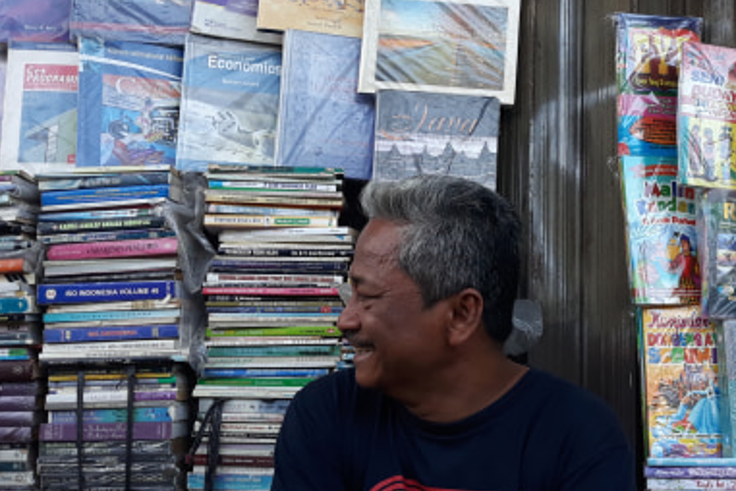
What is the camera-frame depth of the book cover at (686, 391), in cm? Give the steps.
Edges: (676, 307), (684, 457)
True size parallel to the image plane ≈ 40.4 cm
Size in pixels = √((684 - 676)² + (457 - 307)²) = 150 px
Focal length ≈ 1180 px
Distance = focal length · true size / size in pixels = 1180 · 40.4 / 150 = 317.8 cm
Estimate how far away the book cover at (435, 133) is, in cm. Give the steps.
Edges: (373, 140), (498, 140)
True size parallel to the image plane ≈ 35.1 cm
Size in pixels = 498 - 373 = 125 px
Distance = focal length · true size / size in pixels = 1180 · 35.1 / 125 = 331.3 cm
